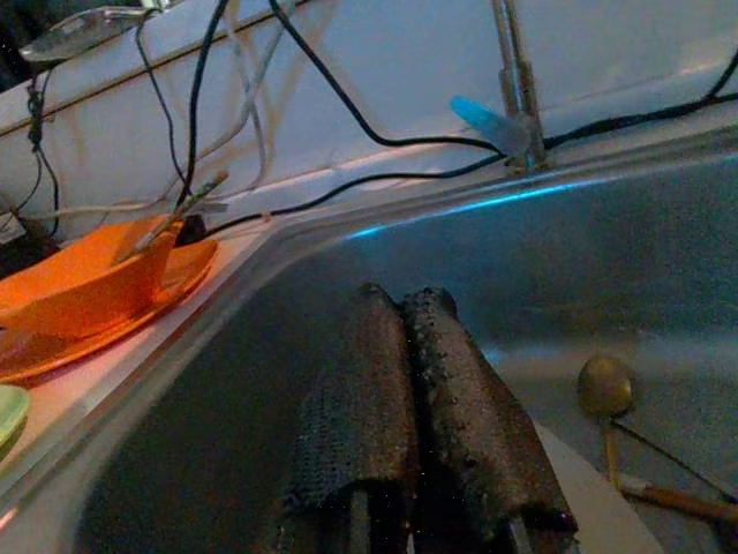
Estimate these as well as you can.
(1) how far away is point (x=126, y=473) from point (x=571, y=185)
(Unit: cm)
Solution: 34.2 centimetres
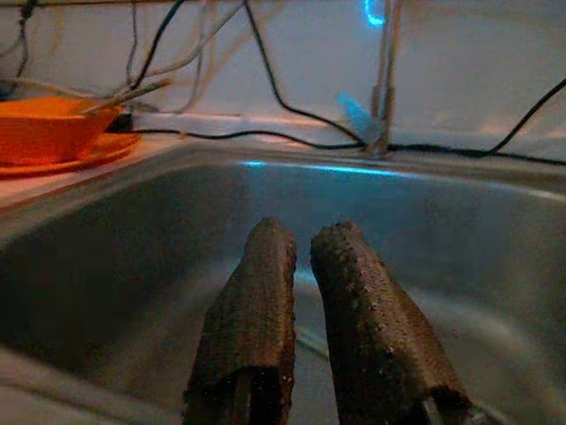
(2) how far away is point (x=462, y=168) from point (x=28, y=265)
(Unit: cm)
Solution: 40.0 centimetres
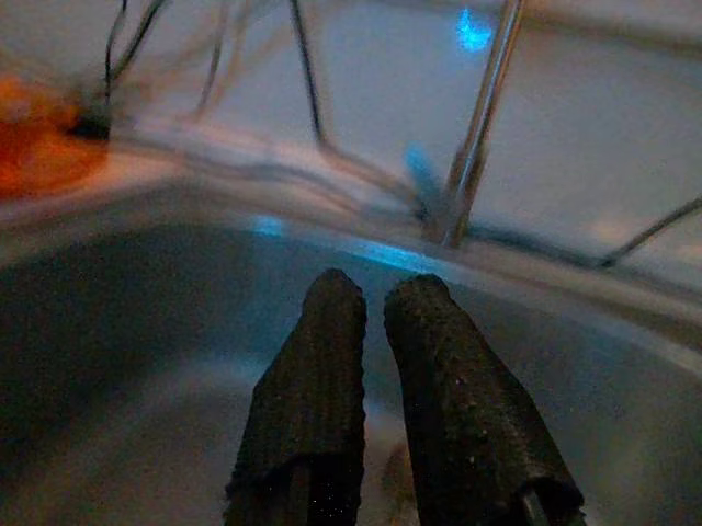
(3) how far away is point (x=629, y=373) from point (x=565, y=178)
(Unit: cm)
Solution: 16.1 centimetres
